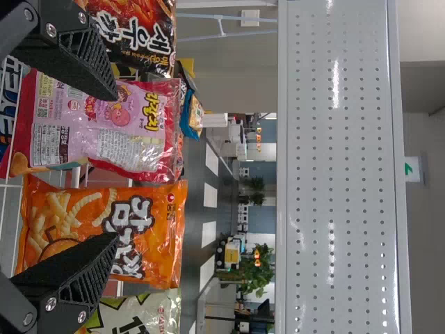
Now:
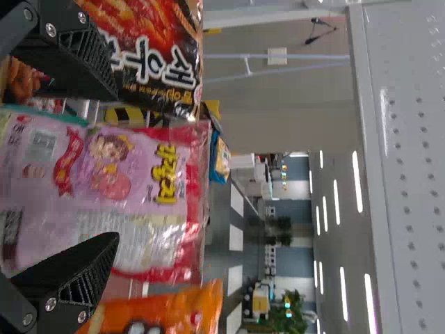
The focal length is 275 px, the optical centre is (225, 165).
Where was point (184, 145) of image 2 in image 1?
[163, 94]
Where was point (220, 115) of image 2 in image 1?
[194, 74]
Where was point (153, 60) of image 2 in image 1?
[141, 34]
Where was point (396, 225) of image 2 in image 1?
[291, 145]
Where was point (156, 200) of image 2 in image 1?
[145, 127]
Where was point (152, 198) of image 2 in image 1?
[143, 126]
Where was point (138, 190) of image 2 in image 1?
[134, 120]
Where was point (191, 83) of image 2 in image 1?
[167, 50]
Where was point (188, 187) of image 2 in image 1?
[165, 122]
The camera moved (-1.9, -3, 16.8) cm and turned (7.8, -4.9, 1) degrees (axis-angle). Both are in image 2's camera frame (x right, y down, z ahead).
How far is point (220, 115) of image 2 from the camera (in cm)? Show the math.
In image 1: (194, 74)
Lens distortion: small
With the camera's turn undone = (194, 74) rotated by (-7.8, 4.9, -1) degrees = (217, 115)
Shift in x = 217 - 220 = -3 px, too small to triangulate
Depth by eye ≈ 171.1 cm
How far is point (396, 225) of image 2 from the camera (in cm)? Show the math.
In image 1: (291, 145)
Lens distortion: small
With the camera's turn undone = (291, 145) rotated by (-7.8, 4.9, -1) degrees = (316, 181)
Shift in x = 316 - 396 = -80 px
Pixels from centre = 316 - 225 = 91 px
Depth = (focal length * move right - pixels from centre * move ahead) / shift = (275 * (-1.9) - 91 * 16.8) / (-80) = (-522.5 - 1528.8) / (-80) = -2051.3 / (-80) = 25.6 cm
